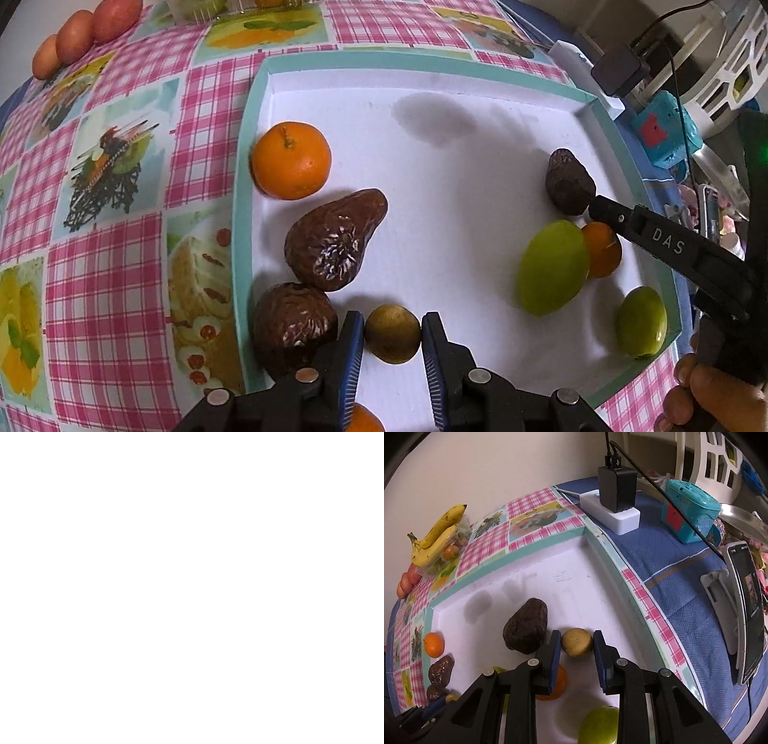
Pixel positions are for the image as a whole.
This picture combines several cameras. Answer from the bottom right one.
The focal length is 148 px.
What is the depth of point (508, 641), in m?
0.11
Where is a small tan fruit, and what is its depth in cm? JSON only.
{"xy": [576, 643], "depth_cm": 10.8}
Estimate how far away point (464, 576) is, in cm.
20.1
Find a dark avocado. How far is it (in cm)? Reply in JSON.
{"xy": [526, 626], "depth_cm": 11.4}
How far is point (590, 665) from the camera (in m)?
0.12
